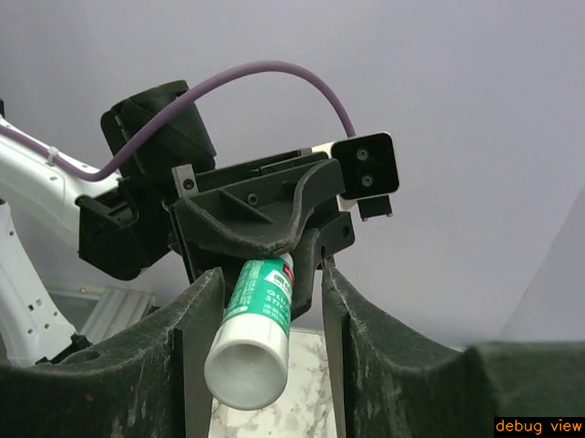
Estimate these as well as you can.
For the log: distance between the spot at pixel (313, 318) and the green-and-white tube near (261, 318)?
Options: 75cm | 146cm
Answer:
75cm
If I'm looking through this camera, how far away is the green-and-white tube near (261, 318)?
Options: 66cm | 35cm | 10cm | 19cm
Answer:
10cm
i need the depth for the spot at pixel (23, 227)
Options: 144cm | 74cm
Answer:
74cm
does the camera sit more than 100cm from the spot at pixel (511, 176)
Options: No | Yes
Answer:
No
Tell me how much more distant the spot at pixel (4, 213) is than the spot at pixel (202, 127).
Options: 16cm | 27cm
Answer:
16cm
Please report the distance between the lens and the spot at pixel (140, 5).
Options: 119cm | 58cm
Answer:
58cm
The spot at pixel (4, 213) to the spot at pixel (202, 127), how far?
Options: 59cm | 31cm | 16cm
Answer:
31cm
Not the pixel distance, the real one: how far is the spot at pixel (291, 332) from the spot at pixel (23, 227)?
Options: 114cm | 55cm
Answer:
55cm
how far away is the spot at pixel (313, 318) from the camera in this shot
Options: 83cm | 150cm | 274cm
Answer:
83cm
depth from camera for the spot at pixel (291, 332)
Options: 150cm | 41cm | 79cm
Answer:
79cm
